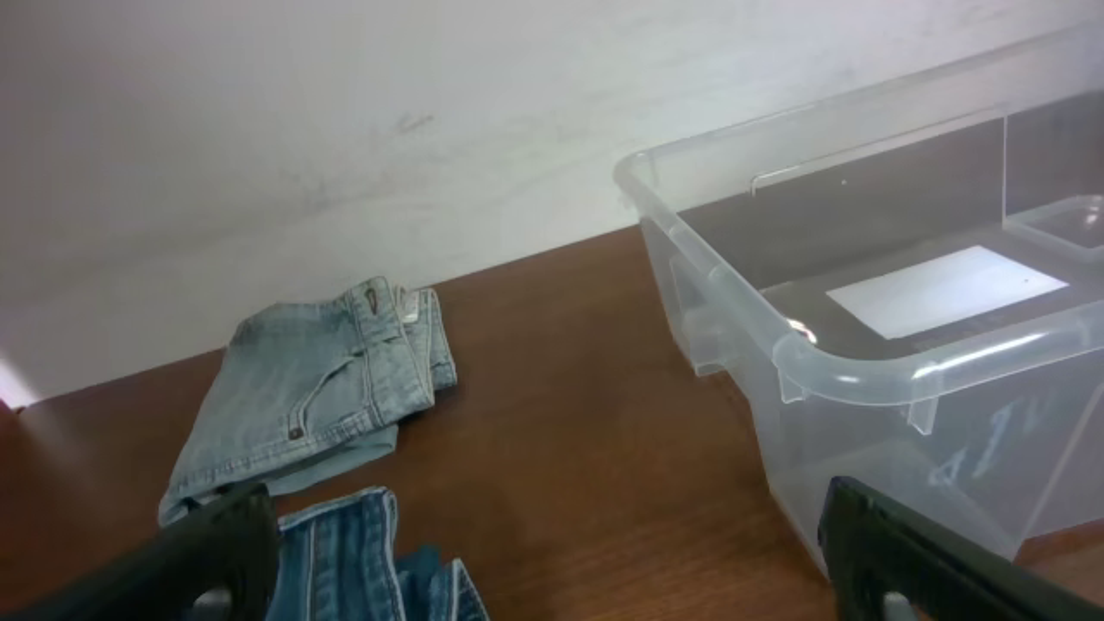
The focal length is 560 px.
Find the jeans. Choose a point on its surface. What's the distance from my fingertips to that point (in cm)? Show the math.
Where the fingertips would meet: pixel (547, 510), depth ≈ 9.5 cm
Jeans: pixel (338, 364), depth ≈ 47.1 cm
Forward = object depth - fingertip depth = 47.1 - 9.5 = 37.6 cm
Right of the fingertips ≈ -18.0 cm
Down from the fingertips ≈ 1.1 cm
Straight-line distance = sqrt(forward^2 + right^2 + down^2) = sqrt(37.6^2 + (-18.0)^2 + 1.1^2) = 41.7 cm
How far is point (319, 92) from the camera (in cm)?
53.5
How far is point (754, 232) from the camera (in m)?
0.419
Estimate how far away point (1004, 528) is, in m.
0.223
